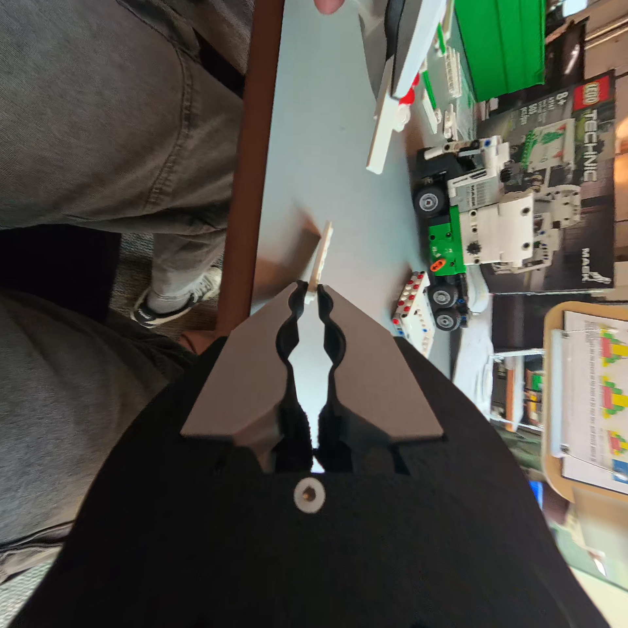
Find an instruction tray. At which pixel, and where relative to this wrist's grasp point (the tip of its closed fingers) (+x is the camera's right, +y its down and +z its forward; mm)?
[595,391], offset (479, 146, 296)

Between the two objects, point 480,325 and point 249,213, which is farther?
point 480,325

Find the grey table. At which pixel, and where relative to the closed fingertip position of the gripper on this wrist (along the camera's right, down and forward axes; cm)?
(340,190), offset (1.9, -7.2, 3.3)

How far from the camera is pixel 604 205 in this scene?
0.425 meters

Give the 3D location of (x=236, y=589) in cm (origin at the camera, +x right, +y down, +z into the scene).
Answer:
(-1.2, 4.1, 3.9)

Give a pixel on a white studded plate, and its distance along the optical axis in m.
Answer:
(321, 253), 0.148 m

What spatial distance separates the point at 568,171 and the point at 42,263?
2.523 feet

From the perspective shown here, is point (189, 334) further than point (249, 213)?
Yes

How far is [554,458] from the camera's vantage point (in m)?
0.433

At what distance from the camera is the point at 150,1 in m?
0.247

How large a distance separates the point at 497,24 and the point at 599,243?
38.0 centimetres

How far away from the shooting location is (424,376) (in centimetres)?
7.9

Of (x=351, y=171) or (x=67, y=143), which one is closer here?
(x=351, y=171)

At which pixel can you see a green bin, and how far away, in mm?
(503, 44), 430 mm

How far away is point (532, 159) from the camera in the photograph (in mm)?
484

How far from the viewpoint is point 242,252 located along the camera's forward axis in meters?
0.140

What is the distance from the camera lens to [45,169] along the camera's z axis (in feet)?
0.722

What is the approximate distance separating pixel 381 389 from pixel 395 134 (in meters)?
0.267

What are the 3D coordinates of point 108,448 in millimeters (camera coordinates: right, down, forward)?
(-184, 120, 236)

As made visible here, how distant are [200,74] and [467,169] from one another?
303 millimetres

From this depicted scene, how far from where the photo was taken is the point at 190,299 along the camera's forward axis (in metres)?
0.722
